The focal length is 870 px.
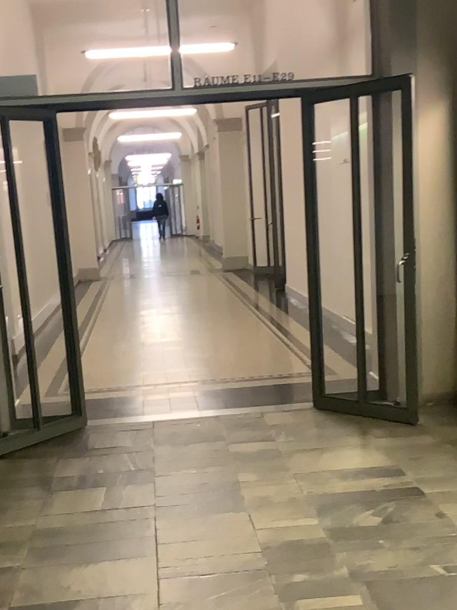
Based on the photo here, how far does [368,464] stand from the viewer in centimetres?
477

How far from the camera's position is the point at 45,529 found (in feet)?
13.3

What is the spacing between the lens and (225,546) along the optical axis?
3.76m

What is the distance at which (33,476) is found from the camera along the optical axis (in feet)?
15.9
